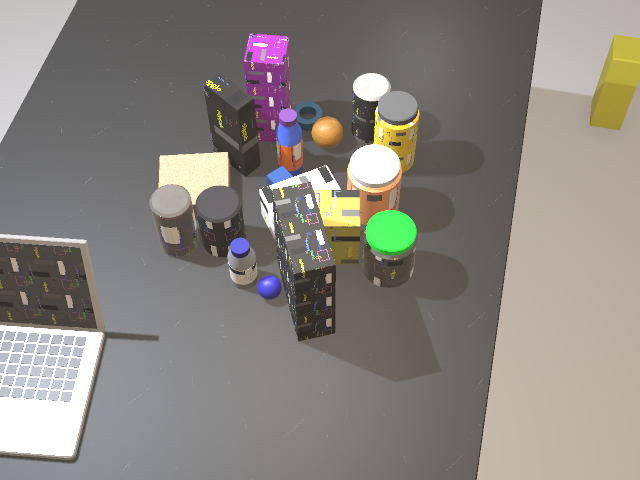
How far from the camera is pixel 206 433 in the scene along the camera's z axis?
139.8 centimetres

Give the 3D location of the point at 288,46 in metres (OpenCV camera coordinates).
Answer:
(-0.053, -0.326, 1.577)

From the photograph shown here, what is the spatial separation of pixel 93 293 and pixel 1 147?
0.449 meters

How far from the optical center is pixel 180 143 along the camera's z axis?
171.1cm

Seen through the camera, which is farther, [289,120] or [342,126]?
[342,126]

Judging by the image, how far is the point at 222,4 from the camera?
6.286 feet

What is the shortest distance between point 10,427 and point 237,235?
45.6 centimetres

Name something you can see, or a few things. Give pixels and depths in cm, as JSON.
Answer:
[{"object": "jar", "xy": [389, 249], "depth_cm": 144.6}]

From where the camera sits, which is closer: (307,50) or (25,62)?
(307,50)

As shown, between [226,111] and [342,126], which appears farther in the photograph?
[342,126]

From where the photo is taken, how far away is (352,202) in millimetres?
1494

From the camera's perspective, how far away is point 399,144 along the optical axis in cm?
159.2

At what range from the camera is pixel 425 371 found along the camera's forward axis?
1451 mm

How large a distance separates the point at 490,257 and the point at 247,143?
1.492 ft

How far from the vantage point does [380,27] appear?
1875 mm

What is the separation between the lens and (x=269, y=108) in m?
1.635

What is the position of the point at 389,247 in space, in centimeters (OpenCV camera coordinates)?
(10.7, 1.2, 144.8)

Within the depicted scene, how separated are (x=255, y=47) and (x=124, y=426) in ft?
2.128
